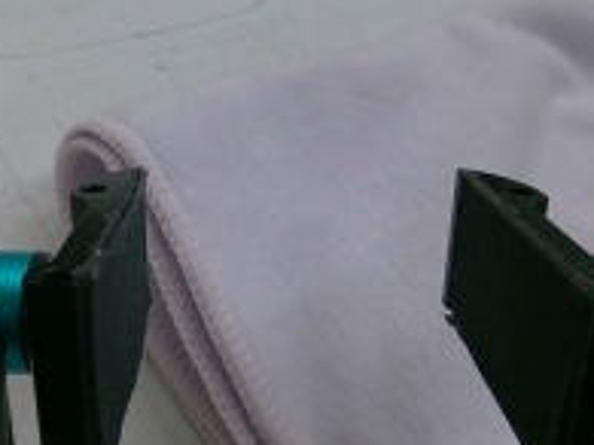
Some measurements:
> Check: the towel located at <321, 248> nearer than 16 inches to camera? Answer yes or no.
yes
> Check: the point at <388, 214> nearer than 4 inches to camera? Answer yes or no.
no
> Check: the point at <555, 10> nearer than 20 inches to camera? Answer yes or no.
yes
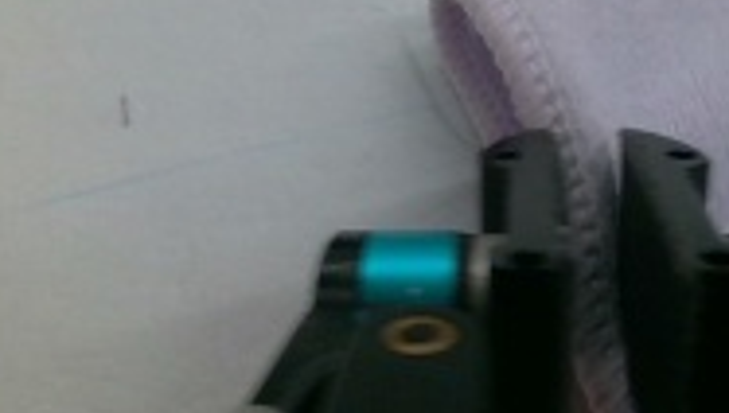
> Check: the point at <504, 122> nearer than 6 inches to camera? Answer yes or no.
yes
> Check: the point at <360, 157> nearer than 10 inches to camera? Answer yes or no.
yes
> Check: the point at <493, 282> nearer than 7 inches to camera? Answer yes or no.
yes
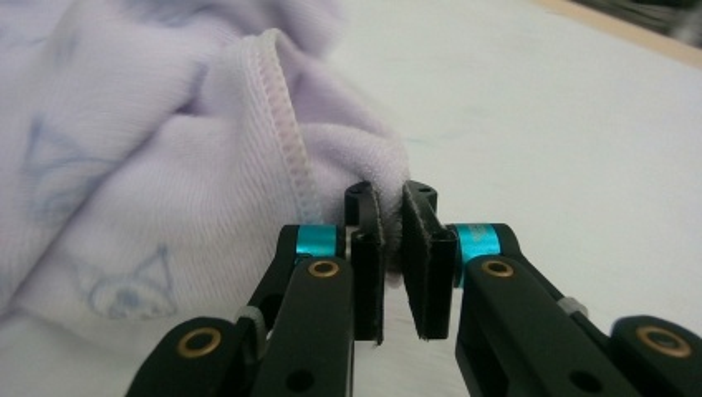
> Check: the point at <456, 273> nearer than 1.4 inches to camera? Answer yes or no.
no
> Check: the point at <136, 306> nearer than 2 inches to camera? Answer yes or no.
no
> Check: the point at <656, 255> nearer than 11 inches to camera? Answer yes or no.
yes
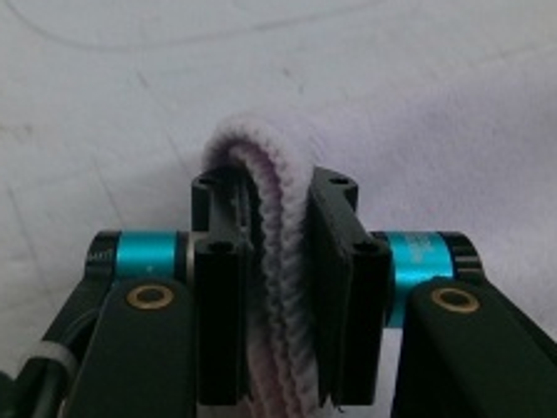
> Check: the point at <60, 264> nearer than 6 inches to camera? Answer yes or no.
yes
> Check: the point at <433, 210> nearer than 2.9 inches to camera? Answer yes or no.
no
> Check: the point at <374, 167> nearer than 10 inches to camera? Answer yes or no.
yes
